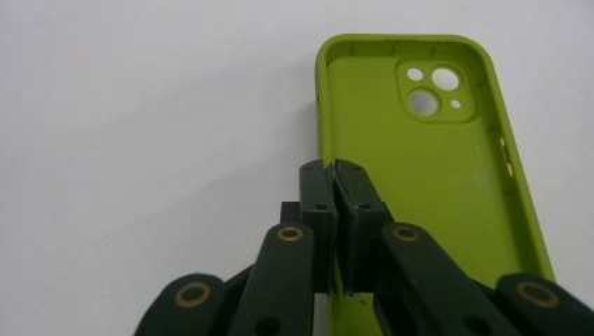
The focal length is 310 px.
* **camera depth of pixel (220, 151):** 14.6 cm.
* **true distance the case near (420, 182) to pixel (27, 27):** 22.9 cm.
* **pixel (109, 48) farther than the case near (420, 182) by:** 7.1 cm.
* **pixel (27, 27) depth (from camera):** 17.6 cm.
* **pixel (241, 262) vs pixel (224, 45) farther:** Pixel (224, 45).
